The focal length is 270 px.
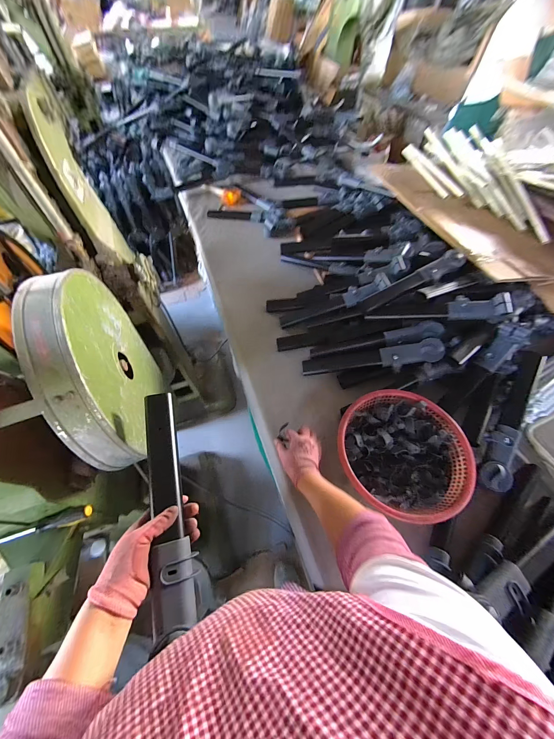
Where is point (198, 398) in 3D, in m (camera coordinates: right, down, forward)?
(-0.432, 0.160, 1.491)

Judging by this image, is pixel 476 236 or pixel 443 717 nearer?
pixel 443 717

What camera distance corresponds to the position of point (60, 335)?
0.411 metres

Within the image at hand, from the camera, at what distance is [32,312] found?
0.425 metres

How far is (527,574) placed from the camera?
53.1 cm

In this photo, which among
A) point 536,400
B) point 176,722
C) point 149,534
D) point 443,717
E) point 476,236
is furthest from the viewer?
point 476,236

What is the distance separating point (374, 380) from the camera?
2.622 ft

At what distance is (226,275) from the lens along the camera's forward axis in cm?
110.6

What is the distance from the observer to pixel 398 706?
16.8cm

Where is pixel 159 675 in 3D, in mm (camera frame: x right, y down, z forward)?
(-105, 273, 240)

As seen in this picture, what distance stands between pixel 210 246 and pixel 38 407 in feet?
3.231

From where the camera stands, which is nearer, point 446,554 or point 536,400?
point 446,554

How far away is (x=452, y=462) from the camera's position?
0.648 metres

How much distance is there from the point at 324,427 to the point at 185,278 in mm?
1978

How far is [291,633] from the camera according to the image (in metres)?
0.239

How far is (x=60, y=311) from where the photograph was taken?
0.424 m

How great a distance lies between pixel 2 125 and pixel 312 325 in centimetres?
82.3

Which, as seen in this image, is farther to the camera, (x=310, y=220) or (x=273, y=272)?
(x=310, y=220)

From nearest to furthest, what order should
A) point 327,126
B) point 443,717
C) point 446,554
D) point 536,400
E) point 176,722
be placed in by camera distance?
1. point 443,717
2. point 176,722
3. point 446,554
4. point 536,400
5. point 327,126

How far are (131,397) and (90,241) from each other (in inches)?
18.74

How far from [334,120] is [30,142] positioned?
1773mm

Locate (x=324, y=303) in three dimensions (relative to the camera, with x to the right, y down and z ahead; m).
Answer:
(0.165, -0.228, 0.931)

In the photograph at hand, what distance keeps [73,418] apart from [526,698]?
0.546 metres
